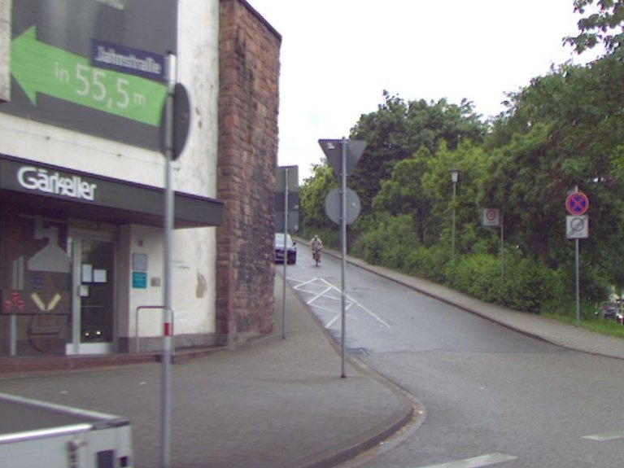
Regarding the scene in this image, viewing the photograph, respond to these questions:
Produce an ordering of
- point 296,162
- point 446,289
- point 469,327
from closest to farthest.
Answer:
point 296,162, point 469,327, point 446,289

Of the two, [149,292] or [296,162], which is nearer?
[149,292]

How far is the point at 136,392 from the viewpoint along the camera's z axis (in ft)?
33.0

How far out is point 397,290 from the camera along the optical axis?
31.5 m

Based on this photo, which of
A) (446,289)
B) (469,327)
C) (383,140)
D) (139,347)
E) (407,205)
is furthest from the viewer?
(383,140)

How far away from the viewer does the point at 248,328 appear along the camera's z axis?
1802cm

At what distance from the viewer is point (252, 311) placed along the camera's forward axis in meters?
18.3

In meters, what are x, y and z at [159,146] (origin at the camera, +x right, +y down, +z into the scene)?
(-3.00, -1.64, 15.87)

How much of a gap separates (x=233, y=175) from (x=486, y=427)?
32.1 feet

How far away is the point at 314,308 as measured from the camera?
2521cm

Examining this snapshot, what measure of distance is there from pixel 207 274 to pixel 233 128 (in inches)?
120

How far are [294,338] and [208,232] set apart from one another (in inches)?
129

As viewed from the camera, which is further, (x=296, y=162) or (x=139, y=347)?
(x=296, y=162)

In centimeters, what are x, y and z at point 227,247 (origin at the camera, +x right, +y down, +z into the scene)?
(-182, 28, 1715)

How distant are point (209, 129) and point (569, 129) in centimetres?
1151

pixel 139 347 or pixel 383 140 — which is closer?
pixel 139 347

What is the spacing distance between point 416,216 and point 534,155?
54.3ft

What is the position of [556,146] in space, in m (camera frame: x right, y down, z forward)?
(7.74, -2.64, 26.36)

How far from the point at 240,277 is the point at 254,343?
1399 mm

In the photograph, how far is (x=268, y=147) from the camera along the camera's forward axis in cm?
1929

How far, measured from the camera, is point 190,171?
16.7 meters

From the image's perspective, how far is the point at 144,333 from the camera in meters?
15.2

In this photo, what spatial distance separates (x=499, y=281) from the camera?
28.5 m
